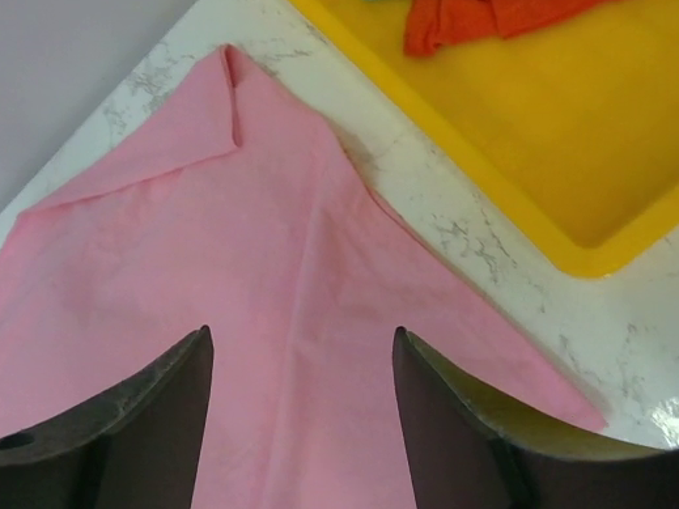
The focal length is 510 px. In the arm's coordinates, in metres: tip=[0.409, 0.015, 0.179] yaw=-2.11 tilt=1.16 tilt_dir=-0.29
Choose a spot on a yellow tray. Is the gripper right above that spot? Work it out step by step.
Yellow tray: pixel (588, 123)
Going straight down, the gripper lands at: (448, 364)
Offset right in the image ≈ 0.086 m
Offset up in the image ≈ 0.125 m
Image right, in the arm's axes = (cos(yaw), sin(yaw)) = (cos(-2.11), sin(-2.11)) = (-0.513, -0.858)
Image up, in the arm's axes = (-sin(yaw), cos(yaw)) = (0.858, -0.513)
Move = offset right × image right + offset up × image up = 0.086 × (-0.513, -0.858) + 0.125 × (0.858, -0.513) = (0.063, -0.138) m
Target = tip + move = (0.409, 0.015) + (0.063, -0.138) = (0.472, -0.123) m
Length of the move = √(0.063² + (-0.138)²) = 0.152 m
Lined up (within 0.02 m)? 0.152 ≥ 0.02, so no
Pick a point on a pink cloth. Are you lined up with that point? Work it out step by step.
Pink cloth: pixel (229, 217)
Going straight down, the gripper lands at: (448, 364)
Offset right in the image ≈ -0.155 m
Offset up in the image ≈ 0.113 m
Image right, in the arm's axes = (cos(yaw), sin(yaw)) = (cos(-2.11), sin(-2.11)) = (-0.513, -0.858)
Image up, in the arm's axes = (-sin(yaw), cos(yaw)) = (0.858, -0.513)
Move = offset right × image right + offset up × image up = -0.155 × (-0.513, -0.858) + 0.113 × (0.858, -0.513) = (0.176, 0.075) m
Target = tip + move = (0.409, 0.015) + (0.176, 0.075) = (0.585, 0.090) m
Length of the move = √(0.176² + 0.075²) = 0.191 m
Lined up (within 0.02 m)? 0.191 ≥ 0.02, so no
